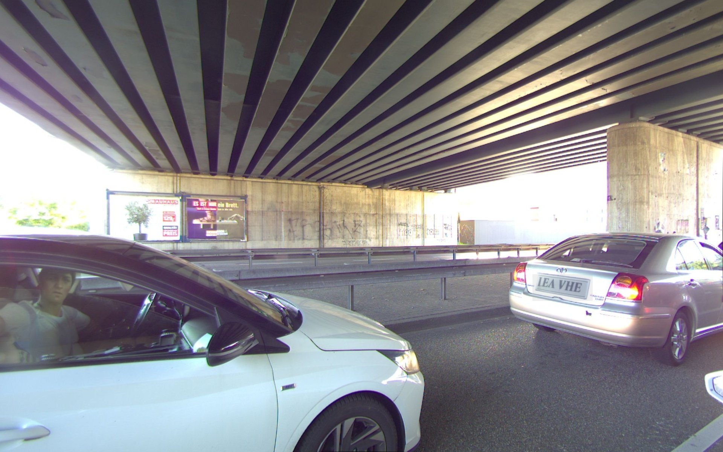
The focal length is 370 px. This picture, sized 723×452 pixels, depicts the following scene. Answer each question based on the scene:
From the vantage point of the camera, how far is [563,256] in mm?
4476

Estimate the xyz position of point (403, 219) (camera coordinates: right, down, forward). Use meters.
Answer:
(3.28, -0.79, 31.42)

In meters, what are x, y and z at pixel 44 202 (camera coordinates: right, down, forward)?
(-37.41, -3.02, 43.35)

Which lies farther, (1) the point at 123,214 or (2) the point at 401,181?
(2) the point at 401,181

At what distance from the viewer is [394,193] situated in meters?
31.1

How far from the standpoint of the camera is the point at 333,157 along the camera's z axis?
22.5m

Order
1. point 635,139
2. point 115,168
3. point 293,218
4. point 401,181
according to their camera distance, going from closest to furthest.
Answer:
1. point 635,139
2. point 115,168
3. point 293,218
4. point 401,181

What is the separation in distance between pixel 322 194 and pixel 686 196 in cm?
2053

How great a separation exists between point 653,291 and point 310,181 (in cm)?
2464

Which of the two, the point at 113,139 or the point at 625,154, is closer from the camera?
the point at 625,154

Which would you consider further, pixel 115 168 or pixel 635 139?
pixel 115 168

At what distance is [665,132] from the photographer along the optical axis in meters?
13.0

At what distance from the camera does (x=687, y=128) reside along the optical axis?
575 inches

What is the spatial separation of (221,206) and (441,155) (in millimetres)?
14377

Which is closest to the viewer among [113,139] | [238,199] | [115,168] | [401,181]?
[113,139]

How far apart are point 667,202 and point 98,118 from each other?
793 inches

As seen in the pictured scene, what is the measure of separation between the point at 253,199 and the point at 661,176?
2164 centimetres

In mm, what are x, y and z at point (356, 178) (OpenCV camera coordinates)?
(-627, -3840, 29435)

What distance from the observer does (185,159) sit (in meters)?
23.6

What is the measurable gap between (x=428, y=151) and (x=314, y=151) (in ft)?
18.9

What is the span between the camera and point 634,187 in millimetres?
12099

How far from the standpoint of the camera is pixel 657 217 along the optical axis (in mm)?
12654

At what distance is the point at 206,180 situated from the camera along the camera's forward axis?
23599mm
